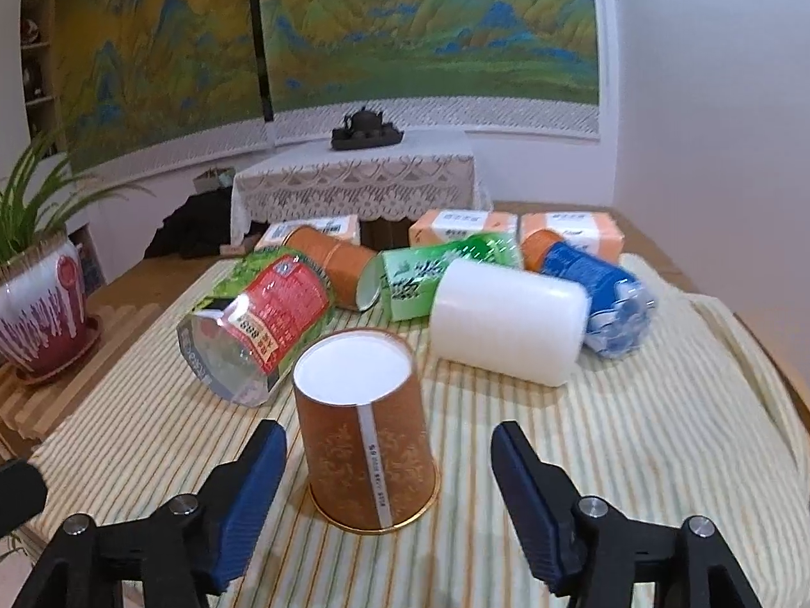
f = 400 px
Compared with the white cylinder at x=518, y=323, does the orange paper cup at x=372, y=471 need the focus ring turned more toward minimum focus? -> yes
If you cut out the orange paper cup and the white cylinder at x=518, y=323 and pasted them in a row reversing their left-to-right order, which would be leftmost, the orange paper cup or the white cylinder at x=518, y=323? -> the white cylinder
Working up from the photo's lower edge, would the white cylinder at x=518, y=323 be met sooner than the orange paper cup? -> no
If a divider is placed between the orange paper cup and the white cylinder at x=518, y=323, on which side of it in the image does the white cylinder at x=518, y=323 end up, right or left? -> right
